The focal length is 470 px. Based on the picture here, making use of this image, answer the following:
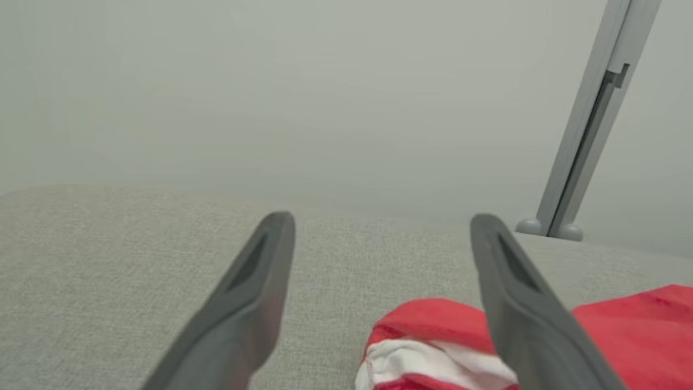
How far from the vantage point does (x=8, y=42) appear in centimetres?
71.4

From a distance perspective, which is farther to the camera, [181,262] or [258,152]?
[258,152]

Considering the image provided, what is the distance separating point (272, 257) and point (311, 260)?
10.81 inches

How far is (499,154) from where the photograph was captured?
2.258 ft

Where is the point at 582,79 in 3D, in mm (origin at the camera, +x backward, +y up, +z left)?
(-625, 165, -335)

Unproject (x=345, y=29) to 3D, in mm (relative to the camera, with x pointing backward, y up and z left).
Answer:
(-640, 229, -1)

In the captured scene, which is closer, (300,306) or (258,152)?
(300,306)

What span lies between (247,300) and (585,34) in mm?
663

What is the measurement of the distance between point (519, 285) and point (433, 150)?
0.634 m

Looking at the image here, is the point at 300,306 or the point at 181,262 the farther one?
the point at 181,262

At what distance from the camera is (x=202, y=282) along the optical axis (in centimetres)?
32.8

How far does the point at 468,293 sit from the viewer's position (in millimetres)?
335

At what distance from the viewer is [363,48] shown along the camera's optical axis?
0.648m

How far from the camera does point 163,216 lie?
0.416 metres

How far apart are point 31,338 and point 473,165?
0.581m

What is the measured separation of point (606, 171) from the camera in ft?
2.233

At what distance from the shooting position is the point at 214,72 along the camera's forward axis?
0.693 meters
